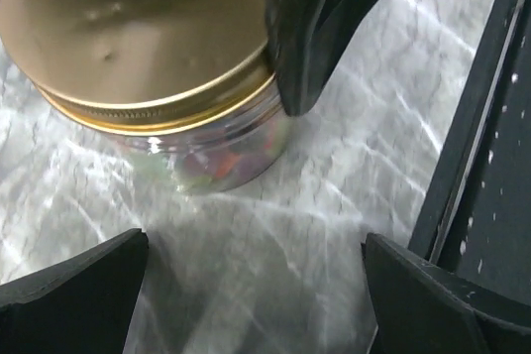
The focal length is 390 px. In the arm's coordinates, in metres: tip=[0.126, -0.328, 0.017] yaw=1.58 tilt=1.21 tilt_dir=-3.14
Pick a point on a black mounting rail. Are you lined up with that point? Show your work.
Black mounting rail: at (509, 153)
Going straight down, the gripper lands at: (255, 243)
Offset right in the picture ≈ 0.108 m
Offset up in the picture ≈ 0.039 m
Picture right, in the arm's axes = (cos(yaw), sin(yaw)) = (cos(1.58), sin(1.58)) = (-0.009, 1.000)
Picture up, in the arm's axes = (-sin(yaw), cos(yaw)) = (-1.000, -0.009)
Move = offset right · picture right + offset up · picture up = 0.108 · (-0.009, 1.000) + 0.039 · (-1.000, -0.009) = (-0.040, 0.108) m
Target = tip + move = (0.126, -0.328) + (-0.040, 0.108) = (0.086, -0.220) m
Distance to move = √((-0.040)² + 0.108²) = 0.115 m
Lined up (within 0.02 m)? 0.115 ≥ 0.02, so no
